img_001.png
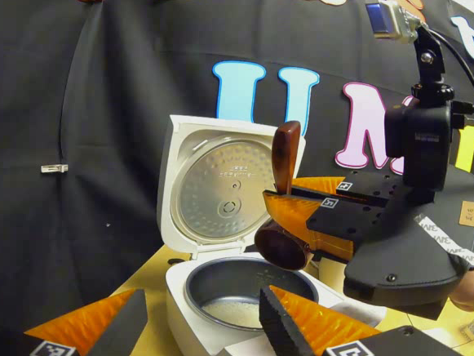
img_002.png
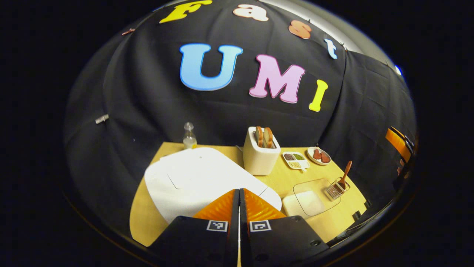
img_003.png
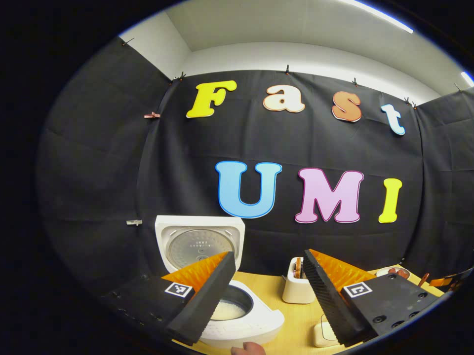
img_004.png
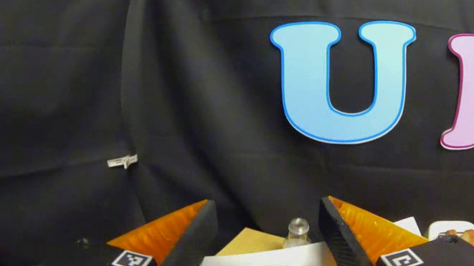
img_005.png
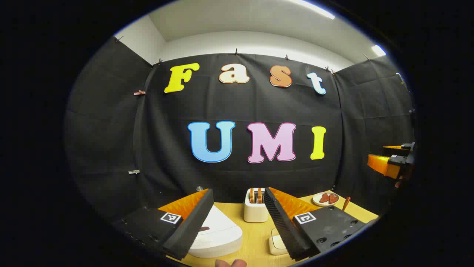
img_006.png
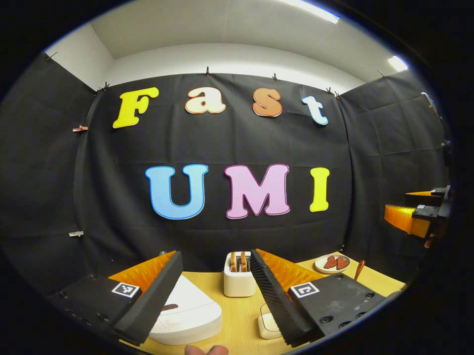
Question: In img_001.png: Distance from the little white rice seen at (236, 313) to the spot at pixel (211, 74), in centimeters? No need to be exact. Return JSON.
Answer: {"answer_cm": 72}

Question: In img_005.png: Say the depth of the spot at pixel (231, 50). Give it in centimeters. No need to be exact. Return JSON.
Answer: {"answer_cm": 83}

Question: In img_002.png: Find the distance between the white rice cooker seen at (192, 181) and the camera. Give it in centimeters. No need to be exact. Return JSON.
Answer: {"answer_cm": 21}

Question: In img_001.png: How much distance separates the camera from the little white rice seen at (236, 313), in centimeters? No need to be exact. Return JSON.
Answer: {"answer_cm": 42}

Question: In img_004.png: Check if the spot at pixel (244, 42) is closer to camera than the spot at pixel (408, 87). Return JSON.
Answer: {"answer": false}

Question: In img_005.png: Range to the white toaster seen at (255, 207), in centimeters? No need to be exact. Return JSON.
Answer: {"answer_cm": 45}

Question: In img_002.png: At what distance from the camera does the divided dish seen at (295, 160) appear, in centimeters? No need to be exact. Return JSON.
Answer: {"answer_cm": 61}

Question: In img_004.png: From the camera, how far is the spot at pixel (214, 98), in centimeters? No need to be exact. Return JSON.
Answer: {"answer_cm": 60}

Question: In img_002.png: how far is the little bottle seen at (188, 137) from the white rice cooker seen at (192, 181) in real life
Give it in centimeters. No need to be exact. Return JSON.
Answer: {"answer_cm": 30}

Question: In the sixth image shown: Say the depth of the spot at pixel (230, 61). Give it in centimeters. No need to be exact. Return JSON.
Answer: {"answer_cm": 89}

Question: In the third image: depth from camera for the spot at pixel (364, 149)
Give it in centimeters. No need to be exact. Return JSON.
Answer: {"answer_cm": 63}

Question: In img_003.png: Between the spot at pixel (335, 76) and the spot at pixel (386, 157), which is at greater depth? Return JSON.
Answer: {"answer": "spot at pixel (335, 76)"}

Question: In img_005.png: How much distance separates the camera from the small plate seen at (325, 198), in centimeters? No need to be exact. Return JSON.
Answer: {"answer_cm": 51}

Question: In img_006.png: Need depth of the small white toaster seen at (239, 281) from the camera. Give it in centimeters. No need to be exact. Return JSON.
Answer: {"answer_cm": 45}

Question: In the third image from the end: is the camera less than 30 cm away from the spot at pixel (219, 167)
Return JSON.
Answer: {"answer": false}

